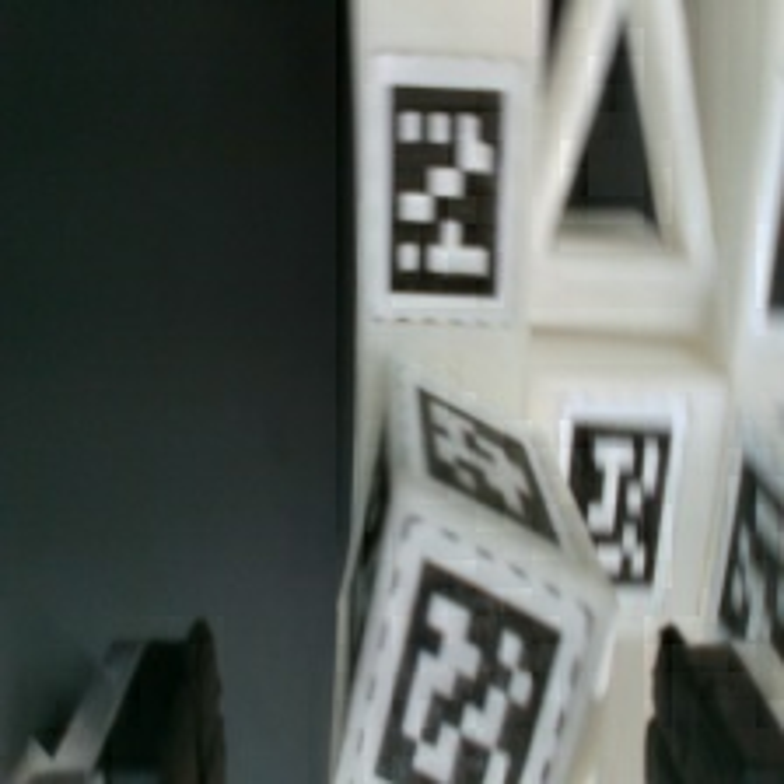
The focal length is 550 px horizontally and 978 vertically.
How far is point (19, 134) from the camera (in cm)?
17.9
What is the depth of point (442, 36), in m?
0.089
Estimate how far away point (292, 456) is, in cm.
20.7
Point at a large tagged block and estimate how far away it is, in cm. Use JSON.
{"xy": [481, 603], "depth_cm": 7.5}
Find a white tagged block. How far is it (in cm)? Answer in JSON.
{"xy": [446, 141], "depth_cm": 9.2}
